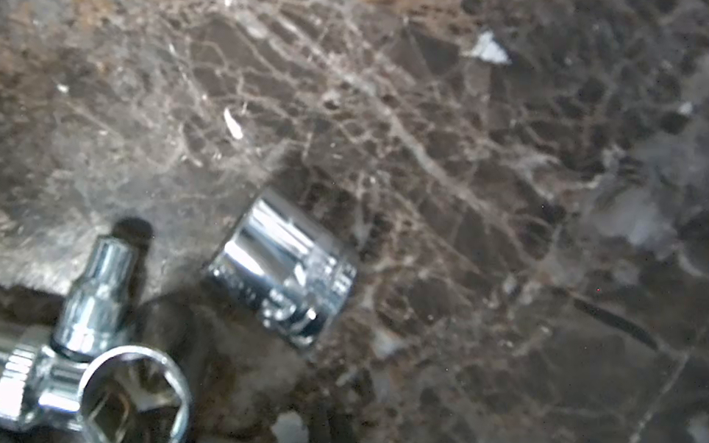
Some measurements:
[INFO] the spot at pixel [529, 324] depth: 108 mm
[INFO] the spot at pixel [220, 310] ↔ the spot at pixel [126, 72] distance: 48 mm
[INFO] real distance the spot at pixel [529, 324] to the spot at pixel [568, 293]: 9 mm
